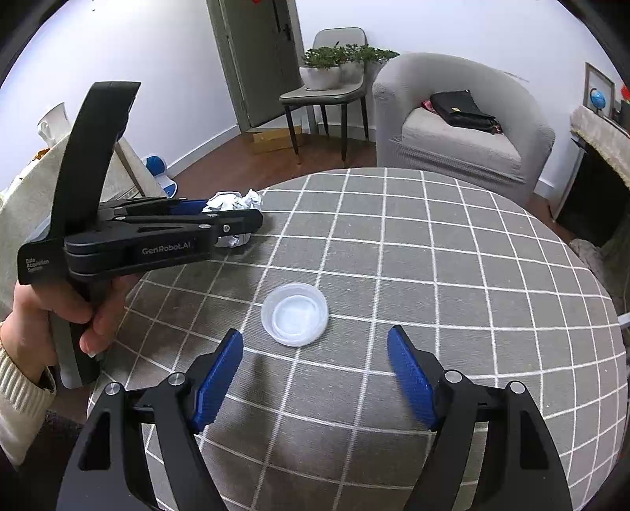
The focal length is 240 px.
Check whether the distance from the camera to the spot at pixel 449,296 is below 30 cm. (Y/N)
Y
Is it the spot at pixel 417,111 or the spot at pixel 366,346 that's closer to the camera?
spot at pixel 366,346
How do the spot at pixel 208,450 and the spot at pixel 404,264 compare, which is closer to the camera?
spot at pixel 208,450
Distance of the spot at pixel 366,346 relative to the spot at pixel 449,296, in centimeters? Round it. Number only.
7
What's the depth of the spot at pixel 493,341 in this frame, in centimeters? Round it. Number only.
12
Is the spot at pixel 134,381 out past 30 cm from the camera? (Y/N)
N
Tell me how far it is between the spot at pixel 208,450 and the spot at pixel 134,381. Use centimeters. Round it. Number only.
8
